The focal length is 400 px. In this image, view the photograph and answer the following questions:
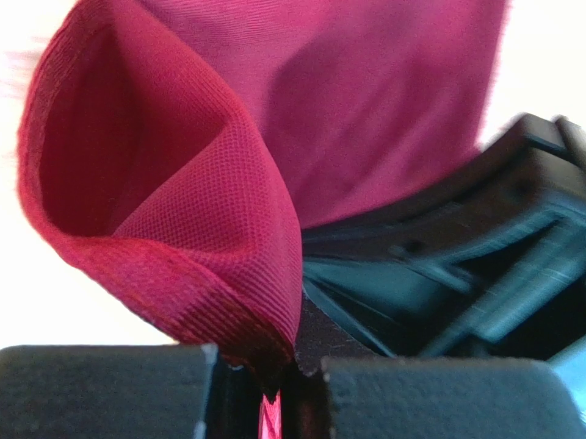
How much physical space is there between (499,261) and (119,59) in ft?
0.396

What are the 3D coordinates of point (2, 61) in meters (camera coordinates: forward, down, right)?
(0.101, -0.042, -0.077)

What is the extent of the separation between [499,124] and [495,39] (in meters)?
0.052

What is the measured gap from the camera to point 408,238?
0.123m

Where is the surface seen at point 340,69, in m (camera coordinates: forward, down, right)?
(0.155, -0.058, 0.018)

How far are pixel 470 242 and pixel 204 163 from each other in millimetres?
72

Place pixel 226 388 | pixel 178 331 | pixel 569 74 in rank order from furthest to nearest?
1. pixel 569 74
2. pixel 178 331
3. pixel 226 388

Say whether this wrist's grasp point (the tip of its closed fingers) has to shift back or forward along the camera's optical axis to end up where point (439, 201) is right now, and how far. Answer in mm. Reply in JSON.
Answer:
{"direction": "back", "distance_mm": 25}

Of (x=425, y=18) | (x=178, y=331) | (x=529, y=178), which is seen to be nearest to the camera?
(x=178, y=331)

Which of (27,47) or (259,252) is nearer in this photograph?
(259,252)

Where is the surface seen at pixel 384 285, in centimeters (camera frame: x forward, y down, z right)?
(13.1, 2.2, 3.0)

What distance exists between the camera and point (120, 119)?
0.118m

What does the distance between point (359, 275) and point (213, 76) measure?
0.250ft

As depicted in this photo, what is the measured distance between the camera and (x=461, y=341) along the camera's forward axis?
0.410ft

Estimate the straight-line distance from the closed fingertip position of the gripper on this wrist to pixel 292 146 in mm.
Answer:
51

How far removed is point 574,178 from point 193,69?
0.328ft

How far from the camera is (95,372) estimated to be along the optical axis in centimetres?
3.1

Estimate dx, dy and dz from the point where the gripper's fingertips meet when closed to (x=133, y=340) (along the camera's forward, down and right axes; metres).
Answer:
(0.027, 0.035, -0.065)

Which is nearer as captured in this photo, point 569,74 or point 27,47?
point 27,47

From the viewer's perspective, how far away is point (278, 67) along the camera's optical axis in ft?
0.465

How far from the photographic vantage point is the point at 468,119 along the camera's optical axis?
0.196 metres

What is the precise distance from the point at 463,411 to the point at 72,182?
0.122 m

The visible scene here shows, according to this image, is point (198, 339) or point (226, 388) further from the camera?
point (198, 339)

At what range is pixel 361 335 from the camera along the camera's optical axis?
0.470ft

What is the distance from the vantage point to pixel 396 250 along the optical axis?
4.84 inches

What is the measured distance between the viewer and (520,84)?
0.706 feet

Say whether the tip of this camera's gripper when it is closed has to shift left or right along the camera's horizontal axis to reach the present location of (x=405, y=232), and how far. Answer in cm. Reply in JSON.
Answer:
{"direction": "right", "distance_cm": 4.2}
